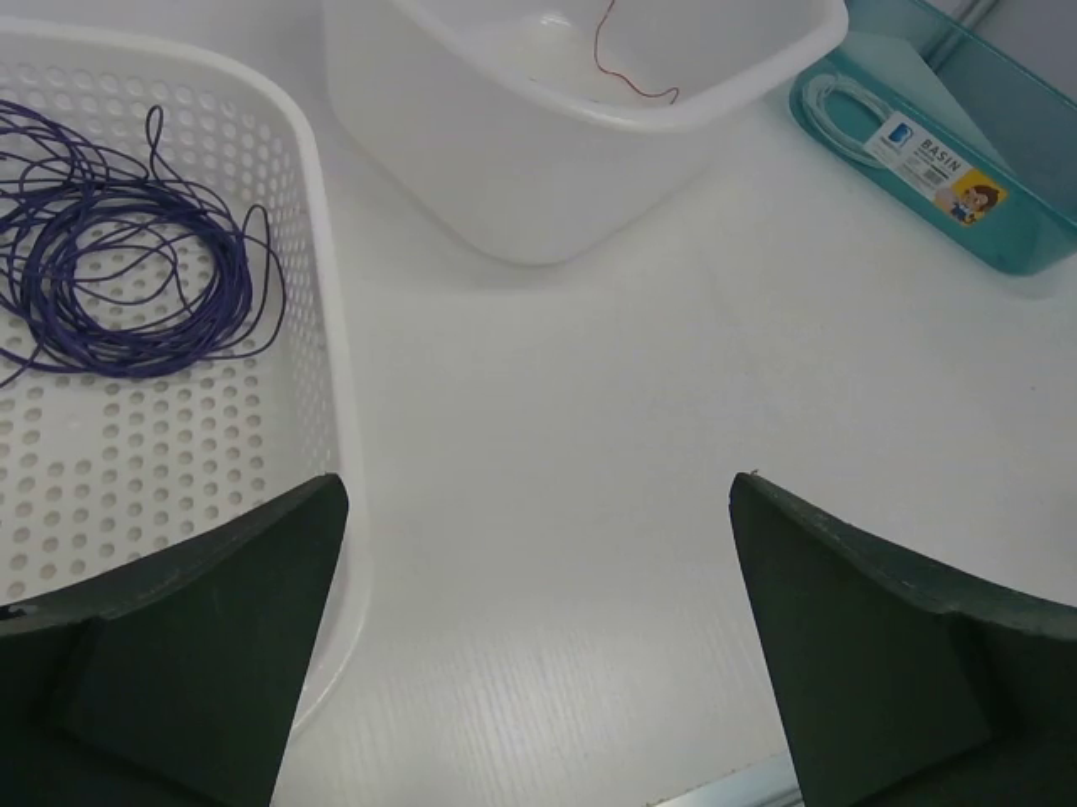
### To get to the perforated white basket seen at <118, 469>, which way along the depth axis does the label move, closer to the camera or farther from it?
closer

### Which side of the image would the teal bin seen at <914, 108> move toward on its way to the perforated white basket seen at <118, 469>, the left or the right?
left

### In comparison to the teal bin seen at <914, 108>, how is the perforated white basket seen at <118, 469> placed relative to the camera: farther or closer?
closer

### Which way along the image's horizontal axis does the perforated white basket seen at <118, 469> need to go to meet the label? Reply with left or right.
right

### In the image, to move the perforated white basket seen at <118, 469> to the label, is the direction down or up?
up

### For moving the teal bin seen at <914, 108> to the perforated white basket seen at <118, 469>, state the direction in the image: up or down.
down

